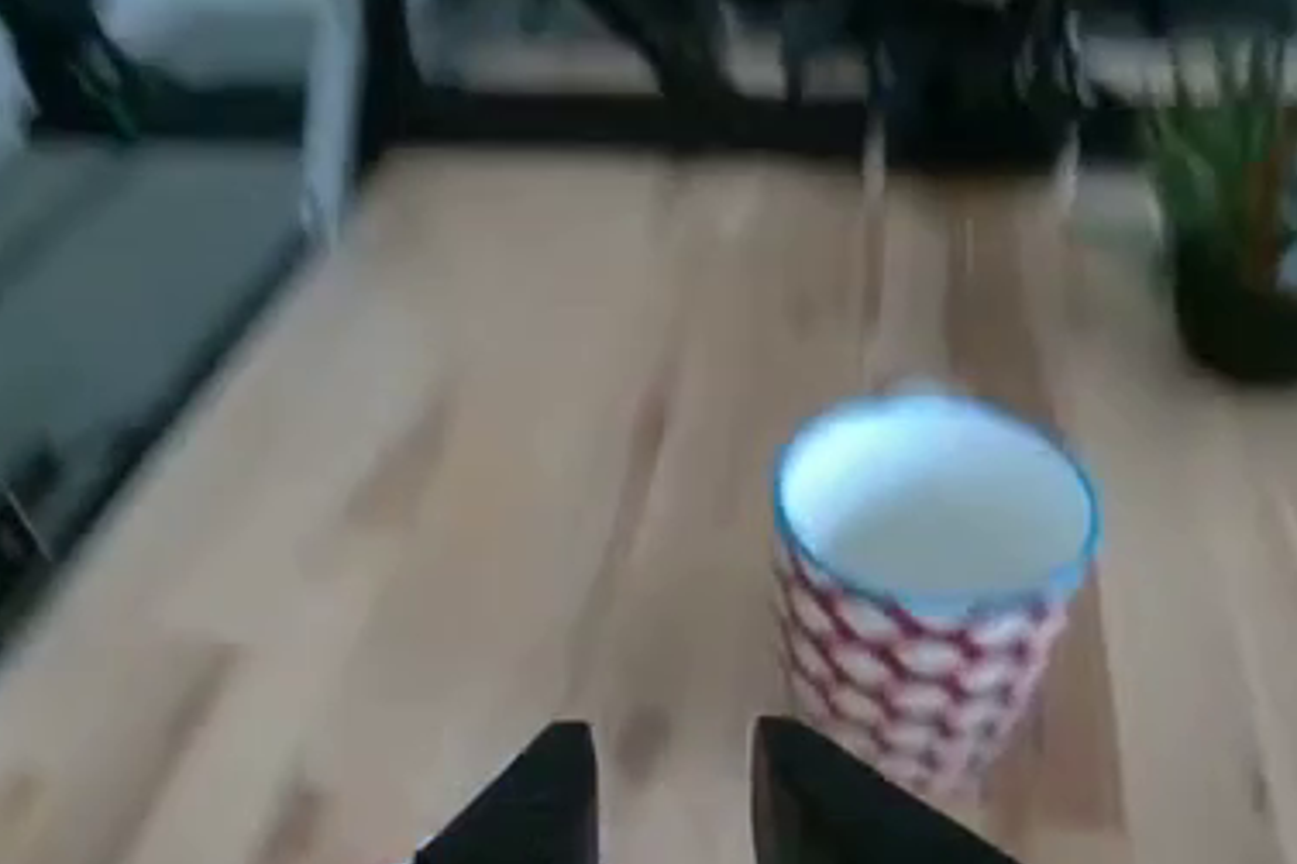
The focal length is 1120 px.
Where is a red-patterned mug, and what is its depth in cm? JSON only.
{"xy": [934, 493], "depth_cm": 33.3}
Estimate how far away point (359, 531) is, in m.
0.465
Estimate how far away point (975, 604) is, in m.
0.271
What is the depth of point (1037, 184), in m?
0.639
